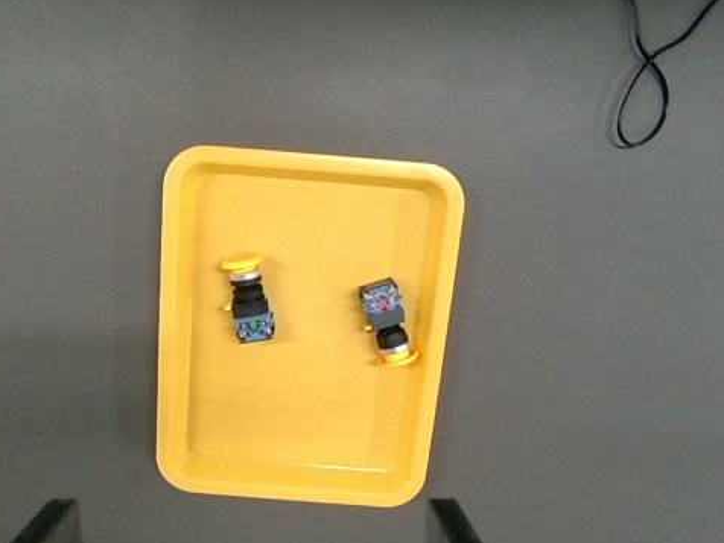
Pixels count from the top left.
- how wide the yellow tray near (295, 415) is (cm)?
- 26.1 centimetres.
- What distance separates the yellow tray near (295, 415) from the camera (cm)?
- 59.2 centimetres.
